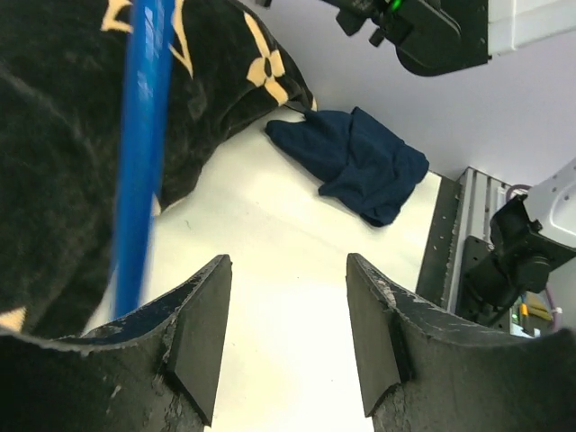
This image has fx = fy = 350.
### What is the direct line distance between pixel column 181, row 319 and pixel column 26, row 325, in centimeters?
They're about 28.3 centimeters apart.

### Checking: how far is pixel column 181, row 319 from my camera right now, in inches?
Approximately 3.2 inches.

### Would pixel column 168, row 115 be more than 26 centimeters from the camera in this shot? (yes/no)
Yes.

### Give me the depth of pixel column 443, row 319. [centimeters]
Somewhere near 7.9 centimeters.

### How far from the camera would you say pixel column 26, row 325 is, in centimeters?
Roughly 28.1 centimeters.

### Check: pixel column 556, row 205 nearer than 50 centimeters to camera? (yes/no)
Yes.

